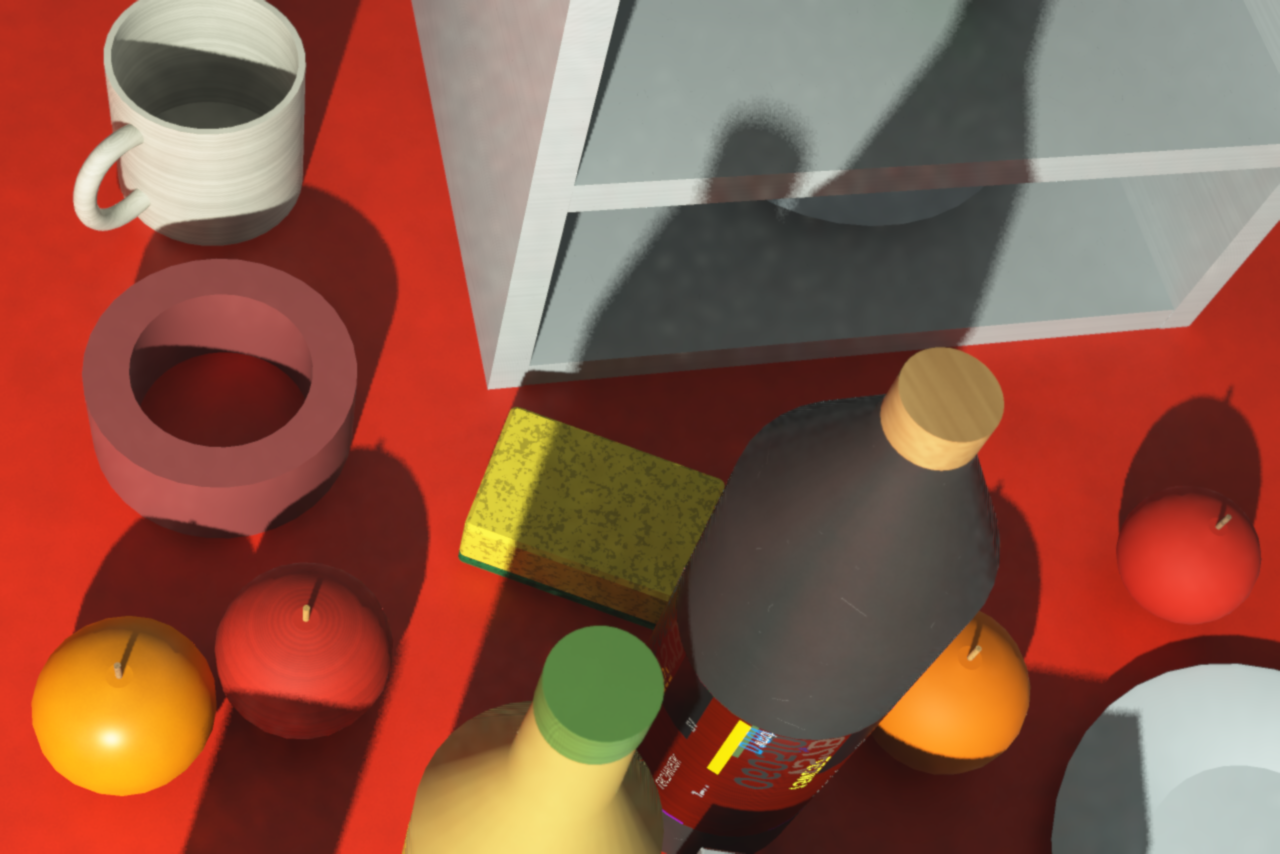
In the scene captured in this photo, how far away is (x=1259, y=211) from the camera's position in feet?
2.64

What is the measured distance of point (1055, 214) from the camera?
35.21 inches

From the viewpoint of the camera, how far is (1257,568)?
771mm

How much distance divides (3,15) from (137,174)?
148 millimetres

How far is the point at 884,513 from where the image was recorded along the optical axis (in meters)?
0.48

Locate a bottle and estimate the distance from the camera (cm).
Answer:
[820, 597], 50.0 cm

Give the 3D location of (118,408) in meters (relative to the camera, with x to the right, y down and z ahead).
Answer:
(-0.216, -0.008, 0.705)

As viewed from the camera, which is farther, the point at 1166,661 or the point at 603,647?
the point at 1166,661

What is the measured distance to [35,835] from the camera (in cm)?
66.2

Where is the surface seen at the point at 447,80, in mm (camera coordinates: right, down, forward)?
(-93, -168, 824)

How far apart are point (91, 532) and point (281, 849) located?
0.530ft

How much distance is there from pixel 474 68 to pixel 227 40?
0.445 feet

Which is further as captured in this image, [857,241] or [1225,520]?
[857,241]

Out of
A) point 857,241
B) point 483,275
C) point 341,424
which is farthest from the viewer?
point 857,241

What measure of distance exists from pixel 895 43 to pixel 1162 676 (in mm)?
309

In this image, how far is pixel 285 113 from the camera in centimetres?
75.7

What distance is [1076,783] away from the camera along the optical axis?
0.74 metres

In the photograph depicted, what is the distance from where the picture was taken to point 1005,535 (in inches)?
31.95
